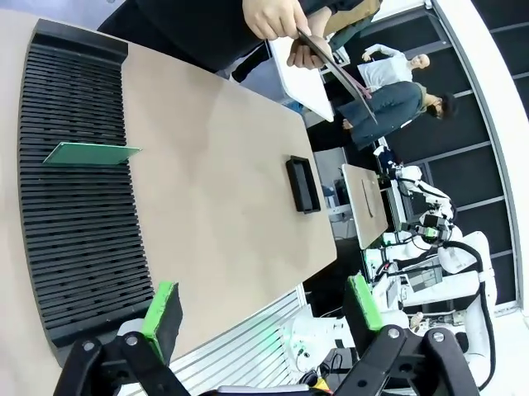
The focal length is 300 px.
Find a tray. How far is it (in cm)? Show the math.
Pixel: (303, 184)
Edge pixels: (295, 156), (309, 212)
Size in pixels = sqrt((309 - 295)^2 + (212 - 156)^2) = 58 px
True size: about 19.1 cm
Depth = focal length * true size / size in pixels = 300 * 19.1 / 58 = 98.8 cm
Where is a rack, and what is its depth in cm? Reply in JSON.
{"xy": [83, 215], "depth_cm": 34.9}
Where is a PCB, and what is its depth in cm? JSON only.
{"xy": [91, 153], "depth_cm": 34.2}
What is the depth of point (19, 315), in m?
0.24
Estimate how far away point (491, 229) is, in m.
3.80
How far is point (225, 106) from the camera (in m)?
0.73
